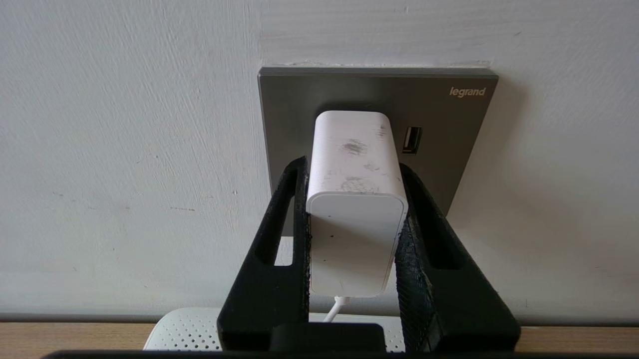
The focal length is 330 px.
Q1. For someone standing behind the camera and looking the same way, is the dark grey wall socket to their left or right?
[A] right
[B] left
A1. A

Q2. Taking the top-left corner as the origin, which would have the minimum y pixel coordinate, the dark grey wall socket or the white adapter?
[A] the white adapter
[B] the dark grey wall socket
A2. B

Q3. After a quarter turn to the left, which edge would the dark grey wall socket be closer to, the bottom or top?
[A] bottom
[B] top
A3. B

